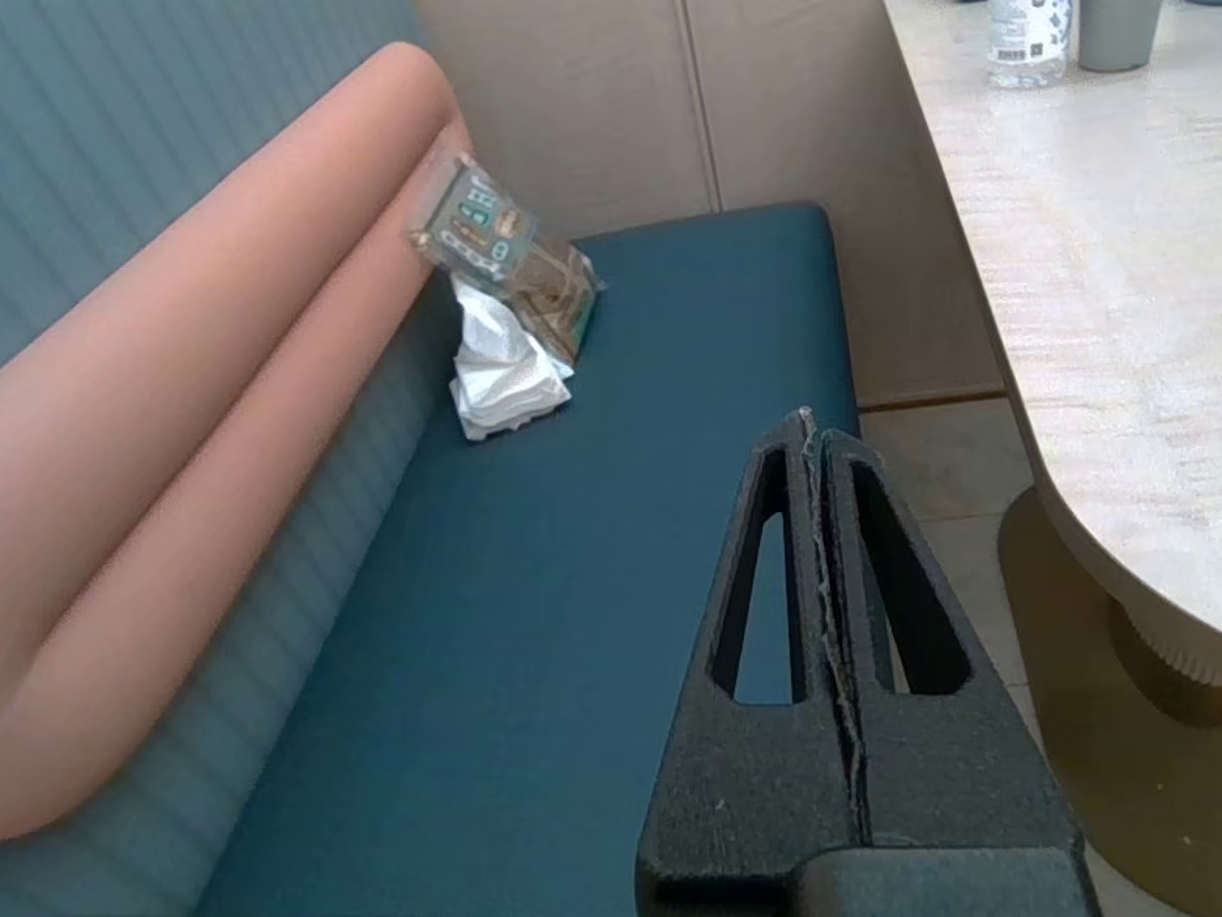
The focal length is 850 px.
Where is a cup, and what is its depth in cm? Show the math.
Pixel: (1126, 54)
Edge pixels: (1079, 35), (1154, 35)
Span in the image = 1154 - 1079 = 75 px
Actual span ~ 6.6 cm
Distance = focal length * actual span / span in the image = 850 * 6.6 / 75 = 74.8 cm
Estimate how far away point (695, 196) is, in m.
1.57
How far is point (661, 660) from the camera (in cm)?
75.4
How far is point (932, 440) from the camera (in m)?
1.69
